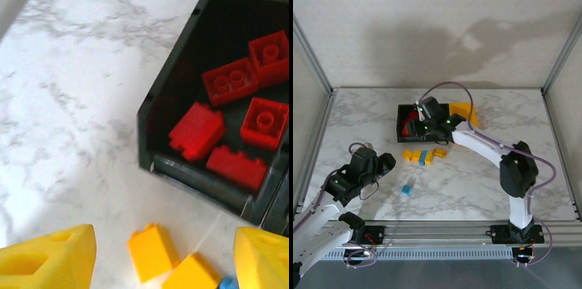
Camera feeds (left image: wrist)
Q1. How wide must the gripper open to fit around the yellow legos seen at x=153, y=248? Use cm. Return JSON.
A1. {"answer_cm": 4.1}

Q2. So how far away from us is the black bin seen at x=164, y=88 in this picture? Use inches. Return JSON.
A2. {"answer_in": 8.9}

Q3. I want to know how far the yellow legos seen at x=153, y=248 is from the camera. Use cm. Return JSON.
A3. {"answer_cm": 23.0}

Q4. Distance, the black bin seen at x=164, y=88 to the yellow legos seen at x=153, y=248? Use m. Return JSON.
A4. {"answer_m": 0.140}

